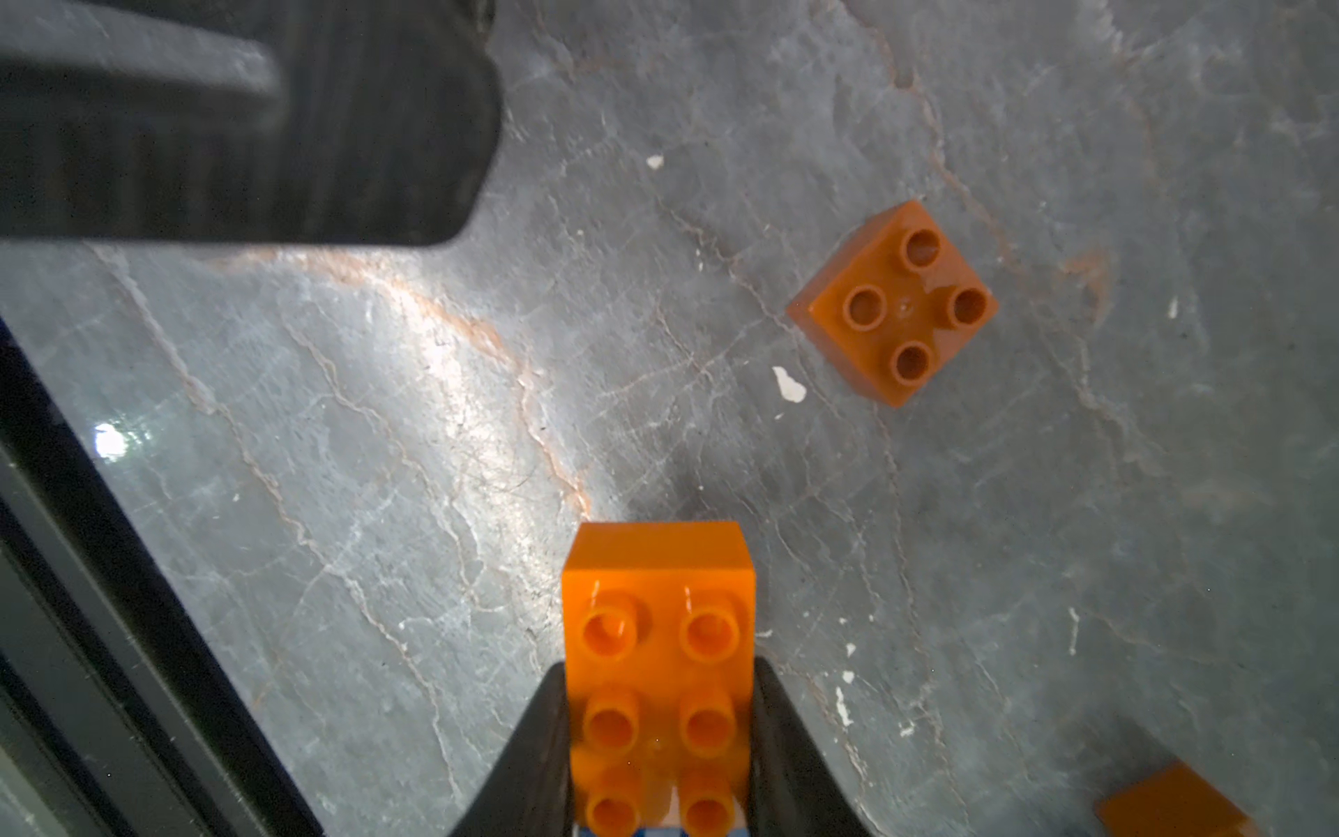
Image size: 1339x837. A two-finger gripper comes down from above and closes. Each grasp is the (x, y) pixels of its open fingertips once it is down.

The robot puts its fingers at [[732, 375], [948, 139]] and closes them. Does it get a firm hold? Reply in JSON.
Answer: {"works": true}

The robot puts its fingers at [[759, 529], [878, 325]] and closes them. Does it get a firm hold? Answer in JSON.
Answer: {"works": false, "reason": "finger_hits_object"}

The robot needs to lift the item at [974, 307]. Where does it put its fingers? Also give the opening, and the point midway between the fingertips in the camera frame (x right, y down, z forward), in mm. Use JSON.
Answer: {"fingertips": [[803, 223], [944, 389]], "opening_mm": 55, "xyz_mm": [56, -26, 119]}

